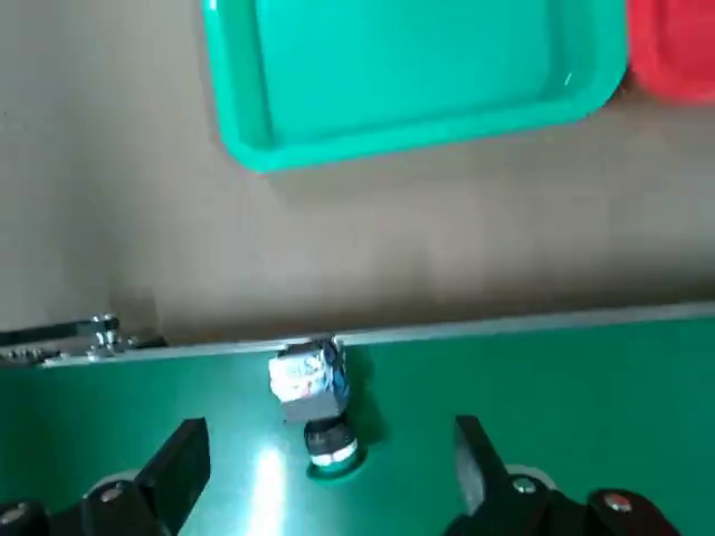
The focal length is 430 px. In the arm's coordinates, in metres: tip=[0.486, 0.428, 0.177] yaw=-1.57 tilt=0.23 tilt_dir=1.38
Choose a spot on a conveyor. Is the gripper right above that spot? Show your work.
Conveyor: at (503, 380)
Where the gripper would land: (385, 349)
Gap right in the image ~ 0.068 m
Gap up in the image ~ -0.015 m
Image right, in the arm's axes = (cos(yaw), sin(yaw)) = (cos(-1.57), sin(-1.57)) = (0.001, -1.000)
Image up, in the arm's axes = (-sin(yaw), cos(yaw)) = (1.000, 0.001)
Move = gap right * image right + gap up * image up = 0.068 * (0.001, -1.000) + (-0.015) * (1.000, 0.001) = (-0.015, -0.068) m
New position = tip + move = (0.486, 0.428) + (-0.015, -0.068) = (0.471, 0.360) m
Distance to move = sqrt((-0.015)**2 + (-0.068)**2) = 0.070 m
Lined up (within 0.02 m)? 0.070 >= 0.02, so no
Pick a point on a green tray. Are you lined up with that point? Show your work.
Green tray: at (412, 68)
Where the gripper would land: (385, 349)
Gap right in the image ~ 0.009 m
Gap up in the image ~ 0.185 m
Image right, in the arm's axes = (cos(yaw), sin(yaw)) = (cos(-1.57), sin(-1.57)) = (0.001, -1.000)
Image up, in the arm's axes = (-sin(yaw), cos(yaw)) = (1.000, 0.001)
Move = gap right * image right + gap up * image up = 0.009 * (0.001, -1.000) + 0.185 * (1.000, 0.001) = (0.185, -0.009) m
New position = tip + move = (0.486, 0.428) + (0.185, -0.009) = (0.671, 0.419) m
Distance to move = sqrt(0.185**2 + (-0.009)**2) = 0.185 m
Lined up (within 0.02 m)? 0.185 >= 0.02, so no
